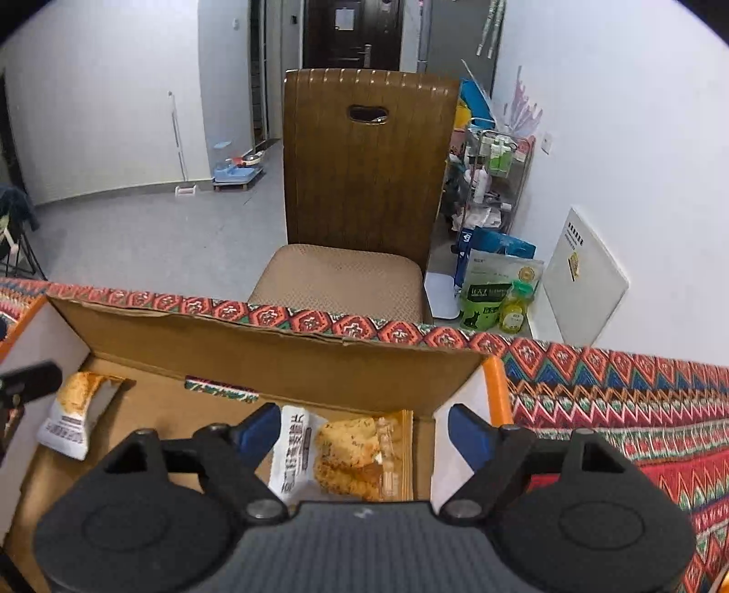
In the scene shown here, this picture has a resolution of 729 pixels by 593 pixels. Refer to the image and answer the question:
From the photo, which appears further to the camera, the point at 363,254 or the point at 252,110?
the point at 252,110

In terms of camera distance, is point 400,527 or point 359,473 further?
point 359,473

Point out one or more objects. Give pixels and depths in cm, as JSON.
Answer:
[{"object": "tan seat", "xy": [365, 183], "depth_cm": 73.4}, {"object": "red zigzag-patterned tablecloth", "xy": [638, 392], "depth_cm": 23.0}]

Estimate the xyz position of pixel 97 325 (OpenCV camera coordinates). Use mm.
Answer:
(-198, -3, 190)

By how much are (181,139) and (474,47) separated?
223.7cm

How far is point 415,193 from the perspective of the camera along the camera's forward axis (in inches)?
28.81

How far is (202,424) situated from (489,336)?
22.8 centimetres

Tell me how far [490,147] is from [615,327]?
1.008 m

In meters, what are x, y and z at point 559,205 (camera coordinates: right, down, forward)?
(0.708, -0.456, 1.043)

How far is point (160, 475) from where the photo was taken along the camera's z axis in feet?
0.206

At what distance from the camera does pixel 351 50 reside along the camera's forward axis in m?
3.057

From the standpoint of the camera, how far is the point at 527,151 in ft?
4.207

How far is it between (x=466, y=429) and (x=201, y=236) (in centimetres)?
203.9

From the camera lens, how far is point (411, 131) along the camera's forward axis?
650 mm

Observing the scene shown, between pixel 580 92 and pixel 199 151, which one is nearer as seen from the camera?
pixel 580 92

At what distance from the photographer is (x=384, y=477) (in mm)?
172

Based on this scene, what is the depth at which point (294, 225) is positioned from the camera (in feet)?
2.682

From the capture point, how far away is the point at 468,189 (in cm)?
156.8
